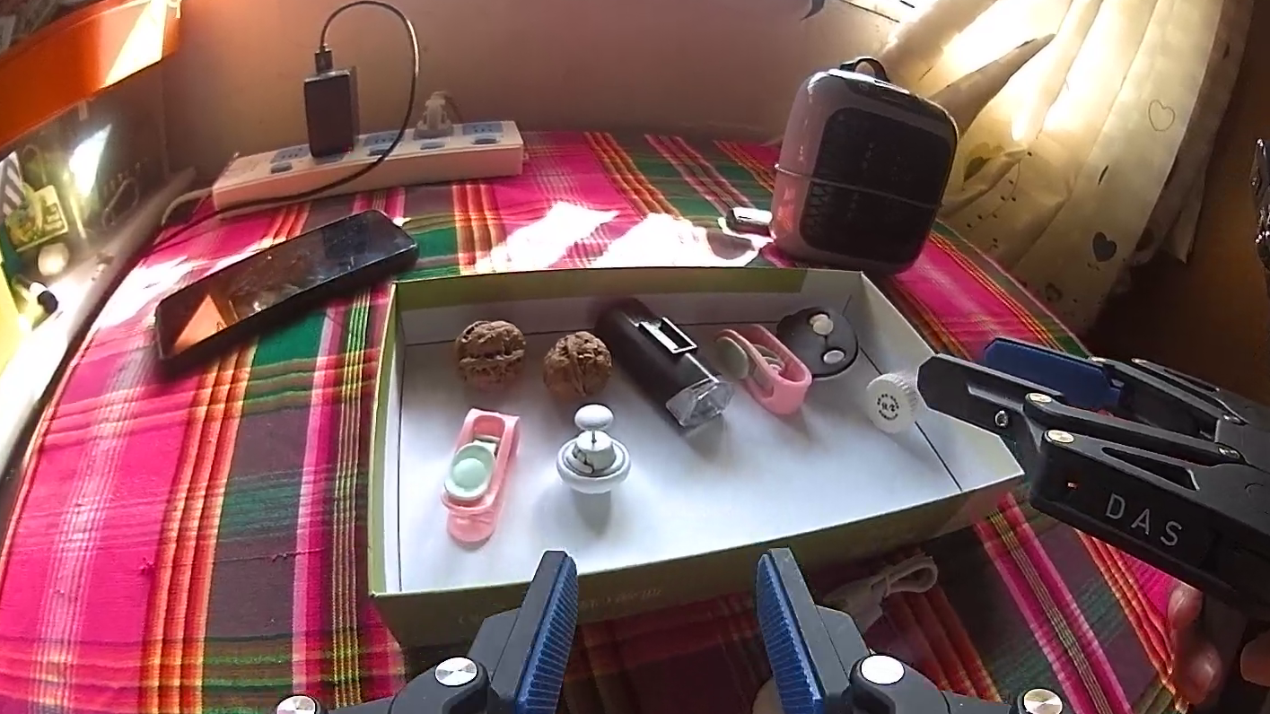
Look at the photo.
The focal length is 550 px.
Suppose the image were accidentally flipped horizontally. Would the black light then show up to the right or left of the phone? Left
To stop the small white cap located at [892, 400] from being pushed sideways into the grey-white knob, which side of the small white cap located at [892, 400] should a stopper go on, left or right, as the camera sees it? Left
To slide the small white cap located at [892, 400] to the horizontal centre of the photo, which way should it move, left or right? Left
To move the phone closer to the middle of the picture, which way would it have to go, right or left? Right
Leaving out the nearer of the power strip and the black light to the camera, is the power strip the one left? Yes
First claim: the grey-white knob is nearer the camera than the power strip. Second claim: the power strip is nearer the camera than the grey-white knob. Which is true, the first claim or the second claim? The first claim
